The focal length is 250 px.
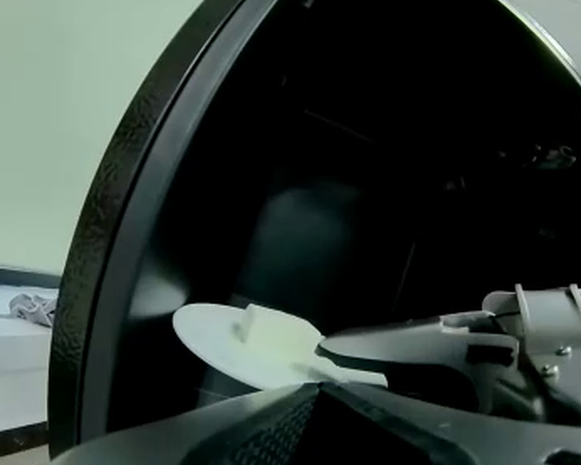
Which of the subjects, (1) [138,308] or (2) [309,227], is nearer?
(1) [138,308]

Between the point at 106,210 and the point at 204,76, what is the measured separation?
70 millimetres

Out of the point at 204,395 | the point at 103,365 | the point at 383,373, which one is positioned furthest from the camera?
the point at 204,395

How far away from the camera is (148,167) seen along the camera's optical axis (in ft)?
0.328

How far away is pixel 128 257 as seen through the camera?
0.095m

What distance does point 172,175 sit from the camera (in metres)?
0.102

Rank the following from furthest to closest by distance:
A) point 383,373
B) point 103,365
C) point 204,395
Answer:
point 204,395, point 383,373, point 103,365

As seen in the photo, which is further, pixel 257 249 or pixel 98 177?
pixel 257 249

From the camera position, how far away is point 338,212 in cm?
42.3

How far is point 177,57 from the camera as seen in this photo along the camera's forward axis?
0.104 metres

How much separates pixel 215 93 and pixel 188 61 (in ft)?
0.068

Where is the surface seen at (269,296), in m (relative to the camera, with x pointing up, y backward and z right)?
(-0.101, -0.395, -0.034)

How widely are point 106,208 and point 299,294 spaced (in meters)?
0.339

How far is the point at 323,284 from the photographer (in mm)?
408

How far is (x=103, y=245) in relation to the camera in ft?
0.311

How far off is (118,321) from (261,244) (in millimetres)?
311

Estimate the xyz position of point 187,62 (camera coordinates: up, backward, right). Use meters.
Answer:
(0.077, -0.104, -0.047)

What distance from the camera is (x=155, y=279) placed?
0.119 meters

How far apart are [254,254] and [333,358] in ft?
0.918

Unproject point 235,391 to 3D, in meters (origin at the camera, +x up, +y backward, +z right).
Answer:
(-0.262, -0.372, -0.096)

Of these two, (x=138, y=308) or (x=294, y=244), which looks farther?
(x=294, y=244)

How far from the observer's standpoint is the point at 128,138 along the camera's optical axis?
10.0cm

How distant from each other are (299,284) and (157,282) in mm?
300
